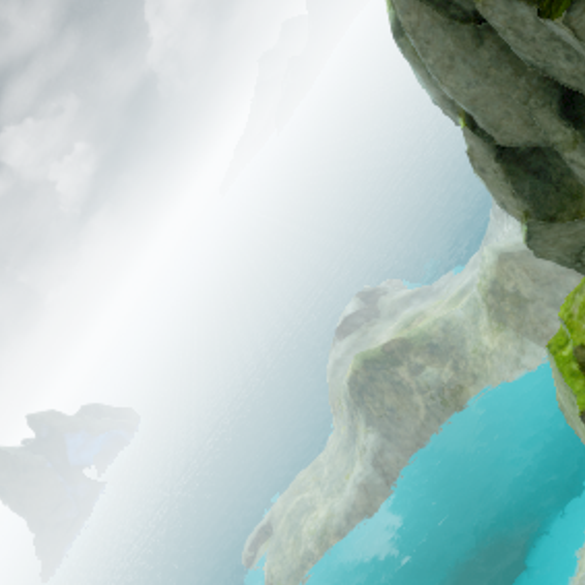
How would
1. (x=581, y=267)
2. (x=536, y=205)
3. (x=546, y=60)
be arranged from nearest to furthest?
(x=546, y=60), (x=536, y=205), (x=581, y=267)

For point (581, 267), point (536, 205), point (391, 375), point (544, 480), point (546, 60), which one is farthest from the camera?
point (391, 375)

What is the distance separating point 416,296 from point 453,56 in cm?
5931

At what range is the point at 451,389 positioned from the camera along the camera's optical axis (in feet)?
164

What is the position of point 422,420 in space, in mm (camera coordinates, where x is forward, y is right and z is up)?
(51004, 10667, -10385)

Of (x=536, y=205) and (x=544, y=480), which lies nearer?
(x=536, y=205)

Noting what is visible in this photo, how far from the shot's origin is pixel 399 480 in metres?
50.9

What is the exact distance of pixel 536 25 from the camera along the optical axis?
7.62 m

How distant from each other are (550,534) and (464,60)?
3265 centimetres

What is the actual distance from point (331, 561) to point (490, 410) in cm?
1901

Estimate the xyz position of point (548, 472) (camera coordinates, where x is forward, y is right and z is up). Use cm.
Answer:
(4038, 1694, -1184)

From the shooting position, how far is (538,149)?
33.8ft

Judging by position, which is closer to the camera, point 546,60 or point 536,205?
point 546,60

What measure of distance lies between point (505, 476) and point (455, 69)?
3934 cm

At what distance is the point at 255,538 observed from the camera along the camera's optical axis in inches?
2655

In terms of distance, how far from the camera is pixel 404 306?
222 feet

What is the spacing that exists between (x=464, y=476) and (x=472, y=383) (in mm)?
7078

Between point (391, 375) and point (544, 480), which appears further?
point (391, 375)

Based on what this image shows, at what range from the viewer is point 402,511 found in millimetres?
49446

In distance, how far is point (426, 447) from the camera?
1993 inches

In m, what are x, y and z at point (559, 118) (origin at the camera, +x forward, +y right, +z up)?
(9.04, 3.75, 2.36)

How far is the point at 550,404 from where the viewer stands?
41615 millimetres

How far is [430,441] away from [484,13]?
46037 millimetres
